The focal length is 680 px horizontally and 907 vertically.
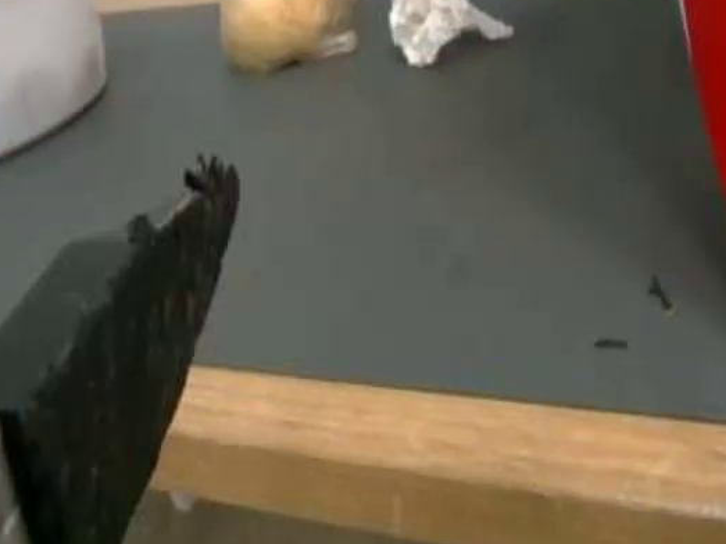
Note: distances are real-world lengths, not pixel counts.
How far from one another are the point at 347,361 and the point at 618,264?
102 mm

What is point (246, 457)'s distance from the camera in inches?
8.96

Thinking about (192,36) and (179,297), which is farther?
(192,36)

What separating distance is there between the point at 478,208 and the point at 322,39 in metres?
0.215

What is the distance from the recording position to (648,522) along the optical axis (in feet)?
0.577

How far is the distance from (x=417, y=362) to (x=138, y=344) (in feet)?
0.474

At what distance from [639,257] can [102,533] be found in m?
0.204

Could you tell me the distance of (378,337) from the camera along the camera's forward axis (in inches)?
9.64

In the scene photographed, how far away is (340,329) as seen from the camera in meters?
0.254

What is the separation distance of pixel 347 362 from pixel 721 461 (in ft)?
0.397

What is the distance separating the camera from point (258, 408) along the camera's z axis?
23.5 centimetres

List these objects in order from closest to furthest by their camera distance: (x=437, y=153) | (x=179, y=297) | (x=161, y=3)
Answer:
(x=179, y=297)
(x=437, y=153)
(x=161, y=3)

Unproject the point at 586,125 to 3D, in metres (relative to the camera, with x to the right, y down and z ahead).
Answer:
(0.111, -0.055, 0.323)

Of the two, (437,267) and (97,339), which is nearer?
(97,339)

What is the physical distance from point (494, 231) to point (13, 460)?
0.218 metres

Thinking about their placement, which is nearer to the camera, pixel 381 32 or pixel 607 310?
pixel 607 310

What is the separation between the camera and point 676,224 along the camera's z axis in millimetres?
248

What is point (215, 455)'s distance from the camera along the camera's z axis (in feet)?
0.767

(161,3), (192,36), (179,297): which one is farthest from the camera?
(161,3)

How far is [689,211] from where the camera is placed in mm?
252

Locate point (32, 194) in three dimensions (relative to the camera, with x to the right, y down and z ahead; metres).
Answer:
(-0.181, -0.033, 0.403)

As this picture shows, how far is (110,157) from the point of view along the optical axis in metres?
0.421

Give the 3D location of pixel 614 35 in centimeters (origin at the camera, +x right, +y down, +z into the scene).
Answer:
(15.9, -11.2, 40.4)
